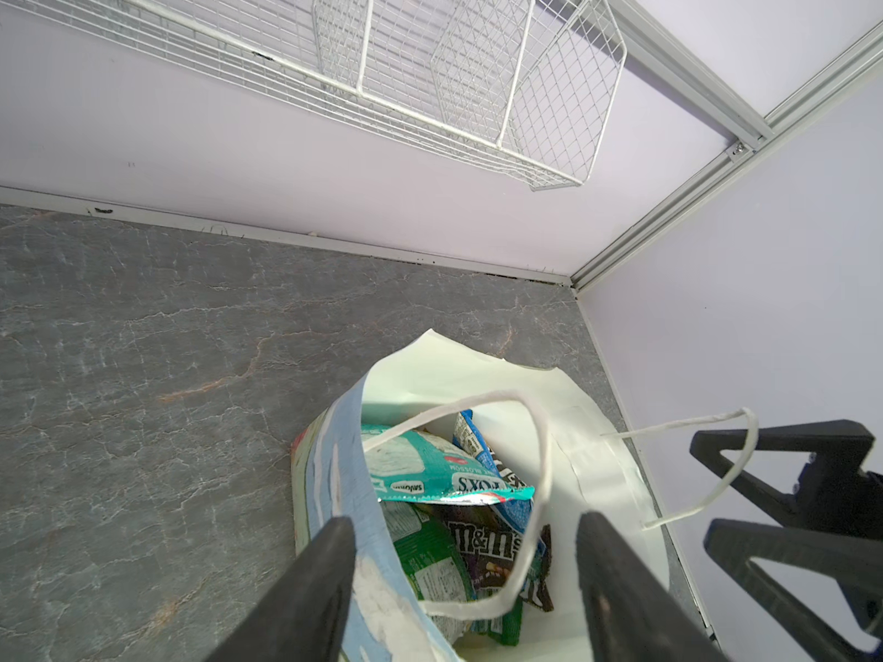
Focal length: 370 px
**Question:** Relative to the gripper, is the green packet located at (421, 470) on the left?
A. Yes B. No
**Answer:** A

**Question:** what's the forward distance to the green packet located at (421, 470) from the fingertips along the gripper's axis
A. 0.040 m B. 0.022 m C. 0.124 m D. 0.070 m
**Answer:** C

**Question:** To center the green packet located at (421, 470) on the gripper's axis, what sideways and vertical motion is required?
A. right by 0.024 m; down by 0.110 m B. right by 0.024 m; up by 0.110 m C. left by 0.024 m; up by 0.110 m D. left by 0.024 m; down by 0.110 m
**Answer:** D

